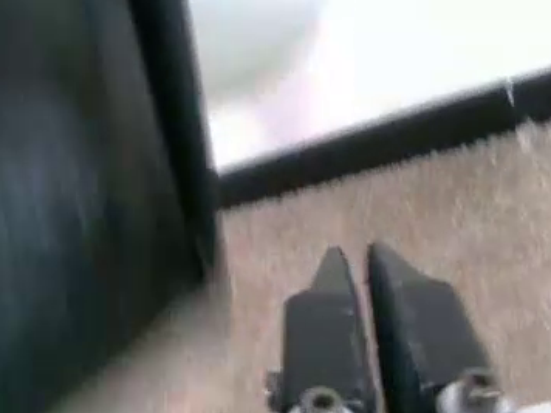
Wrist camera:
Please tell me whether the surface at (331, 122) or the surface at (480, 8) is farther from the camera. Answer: Of the pair the surface at (331, 122) and the surface at (480, 8), the one farther out is the surface at (331, 122).
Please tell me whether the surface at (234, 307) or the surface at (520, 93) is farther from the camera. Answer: Of the pair the surface at (234, 307) and the surface at (520, 93), the one farther out is the surface at (234, 307).
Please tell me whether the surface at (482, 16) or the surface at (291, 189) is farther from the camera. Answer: Of the pair the surface at (482, 16) and the surface at (291, 189), the one farther out is the surface at (291, 189).
